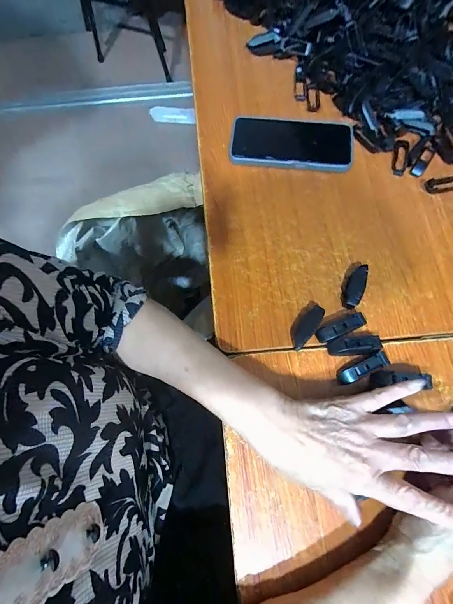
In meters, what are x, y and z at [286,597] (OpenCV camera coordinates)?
(0.054, 0.265, 0.236)

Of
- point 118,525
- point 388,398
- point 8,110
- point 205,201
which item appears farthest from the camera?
point 8,110

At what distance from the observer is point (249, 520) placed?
26.9cm

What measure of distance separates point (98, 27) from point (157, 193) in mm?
1373

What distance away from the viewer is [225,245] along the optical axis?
378 millimetres

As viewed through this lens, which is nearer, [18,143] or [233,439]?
[233,439]

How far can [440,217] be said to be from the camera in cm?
40.0

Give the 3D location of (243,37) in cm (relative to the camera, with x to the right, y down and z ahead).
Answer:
(2.6, -42.7, 52.8)

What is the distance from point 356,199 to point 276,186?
0.107m

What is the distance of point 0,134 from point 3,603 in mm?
1737

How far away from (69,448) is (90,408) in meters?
0.032

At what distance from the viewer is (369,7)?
1.460ft

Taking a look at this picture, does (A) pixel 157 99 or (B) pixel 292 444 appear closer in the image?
(B) pixel 292 444

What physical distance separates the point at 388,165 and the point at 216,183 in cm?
23.8

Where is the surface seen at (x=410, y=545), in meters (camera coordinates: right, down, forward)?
(0.149, 0.200, 0.222)

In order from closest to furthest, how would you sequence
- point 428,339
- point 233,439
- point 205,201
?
point 233,439
point 428,339
point 205,201

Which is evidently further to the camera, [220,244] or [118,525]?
[220,244]

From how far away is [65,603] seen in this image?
0.155m

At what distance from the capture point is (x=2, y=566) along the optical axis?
0.419 feet

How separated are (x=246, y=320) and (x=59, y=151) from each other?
1510 mm

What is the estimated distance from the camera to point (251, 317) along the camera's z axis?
342 millimetres

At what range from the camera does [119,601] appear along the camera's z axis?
0.186 m

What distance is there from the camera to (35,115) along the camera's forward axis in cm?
131.5
